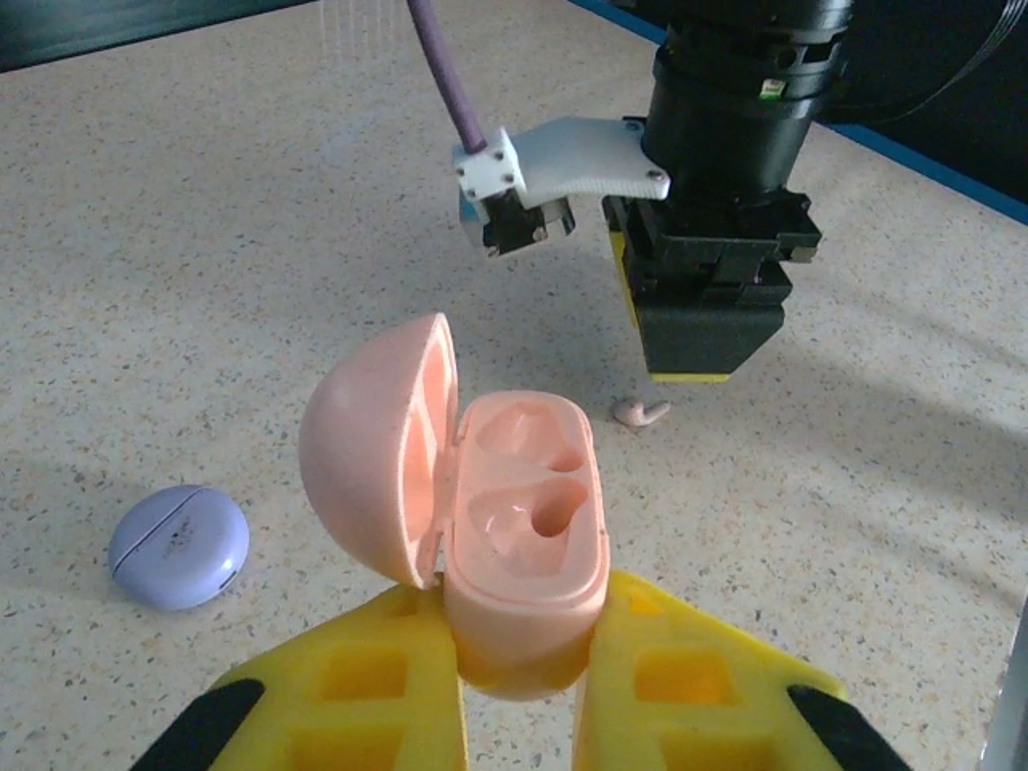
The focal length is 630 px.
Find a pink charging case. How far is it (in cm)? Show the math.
Pixel: (501, 485)
Endpoints: (348, 357), (594, 622)
Apparent size = sqrt((594 - 348)**2 + (622 - 357)**2) = 362 px
Actual size ~ 4.4 cm
Depth = focal length * actual size / apparent size = 630 * 4.4 / 362 = 7.7 cm
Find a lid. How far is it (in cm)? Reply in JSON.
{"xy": [379, 418], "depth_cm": 7.1}
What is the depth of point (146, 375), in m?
0.307
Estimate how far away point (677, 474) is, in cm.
31.6
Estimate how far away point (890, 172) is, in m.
0.552
